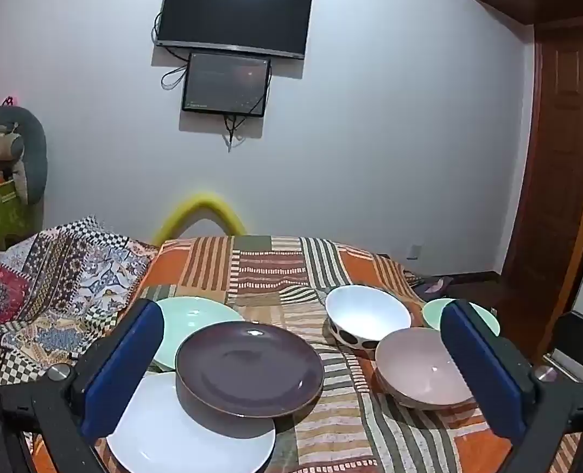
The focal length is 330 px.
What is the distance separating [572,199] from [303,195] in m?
1.702

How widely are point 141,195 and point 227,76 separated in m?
0.726

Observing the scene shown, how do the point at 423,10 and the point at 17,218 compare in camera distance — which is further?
the point at 423,10

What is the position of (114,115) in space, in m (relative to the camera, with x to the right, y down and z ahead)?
(-0.888, -0.580, 1.408)

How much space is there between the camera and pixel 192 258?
2.919 feet

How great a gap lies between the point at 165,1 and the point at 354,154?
1.272 meters

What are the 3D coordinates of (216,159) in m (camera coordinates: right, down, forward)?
(-0.372, -0.379, 1.595)

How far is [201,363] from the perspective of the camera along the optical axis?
411mm

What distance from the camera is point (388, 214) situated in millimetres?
1902

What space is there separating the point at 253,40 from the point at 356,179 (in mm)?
916

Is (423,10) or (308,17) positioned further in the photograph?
(423,10)

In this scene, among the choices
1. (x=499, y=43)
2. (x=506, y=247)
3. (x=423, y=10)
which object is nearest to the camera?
(x=423, y=10)

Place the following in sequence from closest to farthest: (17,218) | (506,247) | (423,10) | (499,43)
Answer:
1. (17,218)
2. (423,10)
3. (499,43)
4. (506,247)

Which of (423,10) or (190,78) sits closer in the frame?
(190,78)

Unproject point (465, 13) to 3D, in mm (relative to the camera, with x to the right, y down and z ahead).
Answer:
(1127, -1422, 1581)

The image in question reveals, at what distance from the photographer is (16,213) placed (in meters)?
1.194

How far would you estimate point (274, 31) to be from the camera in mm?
1379

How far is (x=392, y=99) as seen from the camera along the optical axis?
1680 mm

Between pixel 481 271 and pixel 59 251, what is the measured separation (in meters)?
2.593

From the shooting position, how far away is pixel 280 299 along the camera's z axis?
28.41 inches

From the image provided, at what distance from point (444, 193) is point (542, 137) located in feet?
2.875

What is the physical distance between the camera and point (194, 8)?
4.130 ft

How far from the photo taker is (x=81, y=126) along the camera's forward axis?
138.2cm
